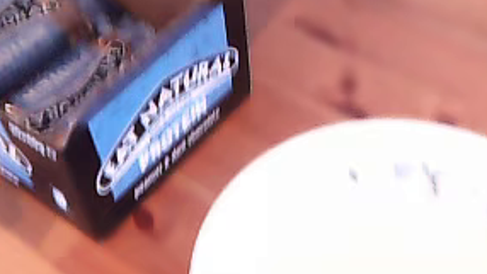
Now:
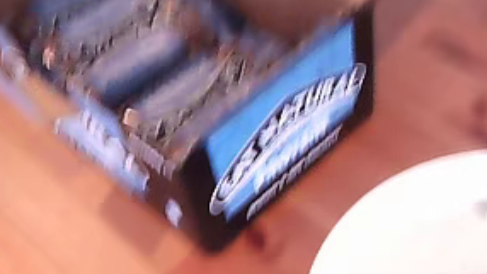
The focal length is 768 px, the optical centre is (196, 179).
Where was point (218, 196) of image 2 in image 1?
[104, 179]
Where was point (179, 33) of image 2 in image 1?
[57, 24]
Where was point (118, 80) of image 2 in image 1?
out of view
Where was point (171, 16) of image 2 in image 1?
[48, 8]
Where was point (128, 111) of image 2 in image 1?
[9, 103]
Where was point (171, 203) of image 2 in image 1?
[56, 191]
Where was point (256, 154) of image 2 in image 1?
[137, 136]
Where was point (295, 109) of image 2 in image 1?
[173, 92]
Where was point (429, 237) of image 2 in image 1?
[306, 206]
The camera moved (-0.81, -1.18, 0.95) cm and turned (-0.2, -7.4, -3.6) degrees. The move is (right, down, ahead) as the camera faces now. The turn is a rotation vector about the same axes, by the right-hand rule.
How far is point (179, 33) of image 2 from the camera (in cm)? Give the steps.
Same point in image 1: (57, 24)
Lens distortion: small
With the camera's turn undone = (57, 24) rotated by (0.2, 7.4, 3.6) degrees = (167, 18)
Parallax in y = 18 - 33 = -15 px
Pixels from centre = 18 - 179 = -161 px
Depth = (focal length * move down - pixels from centre * move ahead) / parallax = (768 * (-1.18) - (-161) * 0.95) / (-15) = (-906.24 - (-152.95)) / (-15) = -753.29 / (-15) = 50.2 cm
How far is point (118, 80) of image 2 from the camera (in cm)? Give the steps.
Same point in image 1: out of view, so can't triangulate
Estimated depth ≈ 48.2 cm
